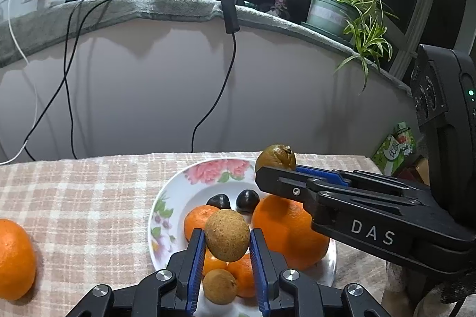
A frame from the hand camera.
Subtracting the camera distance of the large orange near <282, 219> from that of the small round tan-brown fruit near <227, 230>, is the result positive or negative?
Negative
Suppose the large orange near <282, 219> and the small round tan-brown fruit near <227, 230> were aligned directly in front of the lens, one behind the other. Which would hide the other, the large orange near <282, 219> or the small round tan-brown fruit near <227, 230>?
The small round tan-brown fruit
